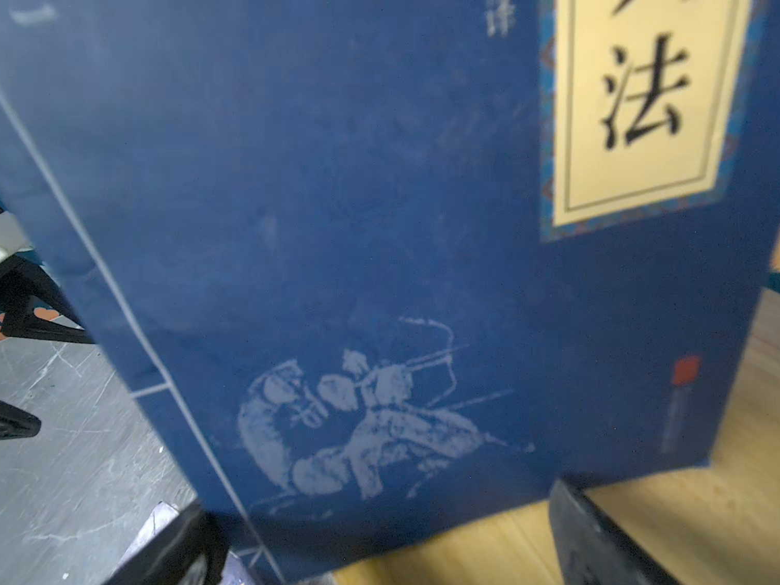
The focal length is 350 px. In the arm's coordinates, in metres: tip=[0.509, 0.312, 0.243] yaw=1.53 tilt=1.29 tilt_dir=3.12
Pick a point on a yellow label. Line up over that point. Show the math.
Yellow label: at (648, 57)
Going straight down, the gripper lands at: (382, 498)
Gap right in the picture ≈ 0.050 m
Gap up in the picture ≈ 0.031 m
Picture right, in the arm's axes = (cos(yaw), sin(yaw)) = (cos(1.53), sin(1.53)) = (0.041, 0.999)
Picture up, in the arm's axes = (-sin(yaw), cos(yaw)) = (-0.999, 0.041)
Move = gap right × picture right + gap up × picture up = 0.050 × (0.041, 0.999) + 0.031 × (-0.999, 0.041) = (-0.029, 0.051) m
New position = tip + move = (0.509, 0.312) + (-0.029, 0.051) = (0.480, 0.363) m
Length of the move = √((-0.029)² + 0.051²) = 0.059 m
Lined up before moving (within 0.02 m)? 0.059 ≥ 0.02, so no
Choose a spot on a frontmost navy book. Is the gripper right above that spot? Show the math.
Frontmost navy book: at (403, 235)
Going straight down, the gripper lands at: (382, 498)
Gap right in the picture ≈ 0.009 m
Gap up in the picture ≈ 0.019 m
Picture right, in the arm's axes = (cos(yaw), sin(yaw)) = (cos(1.53), sin(1.53)) = (0.041, 0.999)
Picture up, in the arm's axes = (-sin(yaw), cos(yaw)) = (-0.999, 0.041)
Move = gap right × picture right + gap up × picture up = 0.009 × (0.041, 0.999) + 0.019 × (-0.999, 0.041) = (-0.019, 0.010) m
New position = tip + move = (0.509, 0.312) + (-0.019, 0.010) = (0.490, 0.322) m
Length of the move = √((-0.019)² + 0.010²) = 0.021 m
Lined up (within 0.02 m)? 0.021 ≥ 0.02, so no
